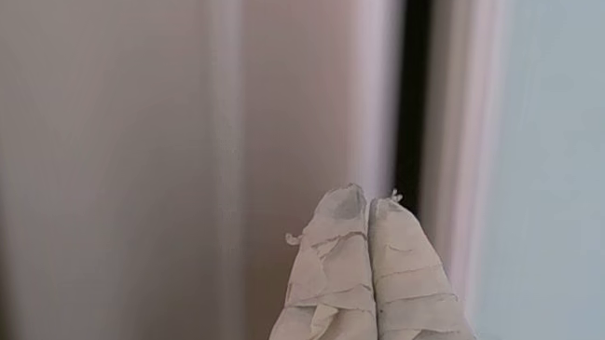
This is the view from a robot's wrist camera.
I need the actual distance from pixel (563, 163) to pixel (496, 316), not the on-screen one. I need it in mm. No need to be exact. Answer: Best guess: 81 millimeters.
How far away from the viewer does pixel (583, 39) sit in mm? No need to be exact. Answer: Its depth is about 246 millimeters.
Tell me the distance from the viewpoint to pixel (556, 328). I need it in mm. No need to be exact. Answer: The camera is 273 millimeters from pixel (556, 328).
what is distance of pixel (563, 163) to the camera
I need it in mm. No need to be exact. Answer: About 256 millimeters from the camera.
